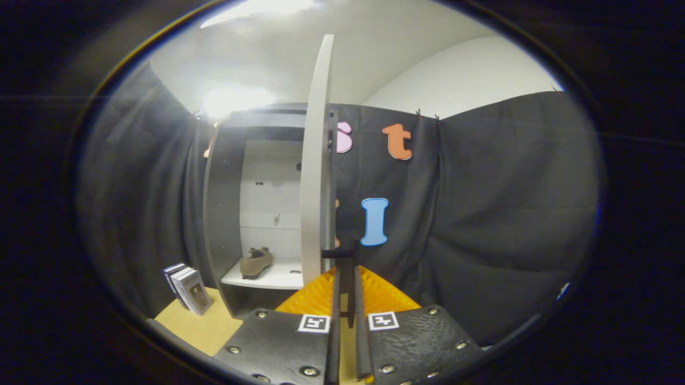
- Compute the depth of point (278, 167) in camera coordinates.
(a) 714 millimetres
(b) 71 millimetres
(c) 153 millimetres
(d) 330 millimetres
- (a)
- Estimate the camera's range to the white shelf @ (268, 279).
(a) 926 millimetres
(b) 447 millimetres
- (b)
- Estimate how far from the lens point (401, 196) is.
(a) 837 millimetres
(b) 1695 millimetres
(c) 3432 millimetres
- (a)
- Estimate, in the real 3D scene, the distance from point (278, 167) to the white shelf @ (268, 279).
(a) 58 millimetres
(b) 519 millimetres
(c) 120 millimetres
(d) 249 millimetres
- (b)
- Which sits closer to the camera, point (435, 291) or point (470, 294), in this frame?
(a) point (435, 291)
(b) point (470, 294)
- (b)
- what is distance between point (257, 143) and point (470, 294)
(a) 2684 millimetres
(b) 1313 millimetres
- (b)
